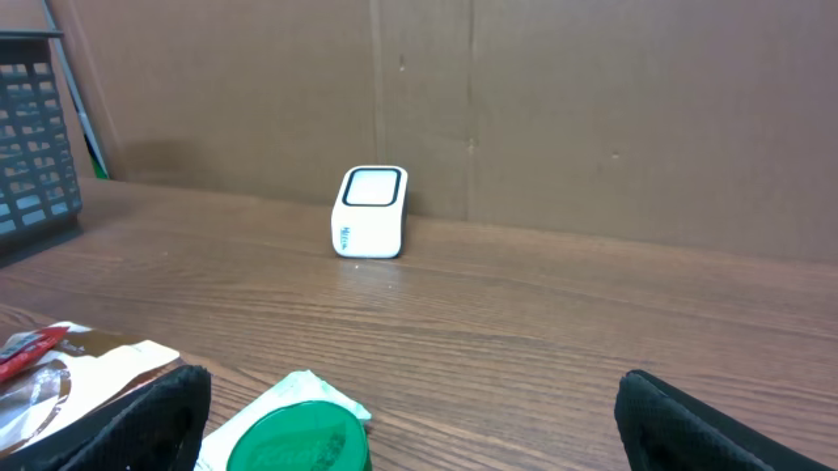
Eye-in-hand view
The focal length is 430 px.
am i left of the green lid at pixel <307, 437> no
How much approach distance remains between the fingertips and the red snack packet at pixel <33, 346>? 20.5 cm
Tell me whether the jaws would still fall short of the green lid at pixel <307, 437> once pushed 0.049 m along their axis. yes
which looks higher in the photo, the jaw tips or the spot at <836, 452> the jaw tips
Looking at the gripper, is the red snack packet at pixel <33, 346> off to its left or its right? left
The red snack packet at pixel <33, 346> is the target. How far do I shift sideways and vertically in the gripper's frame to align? 31.8 cm to the left, 15.9 cm down
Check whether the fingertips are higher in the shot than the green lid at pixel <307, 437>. yes
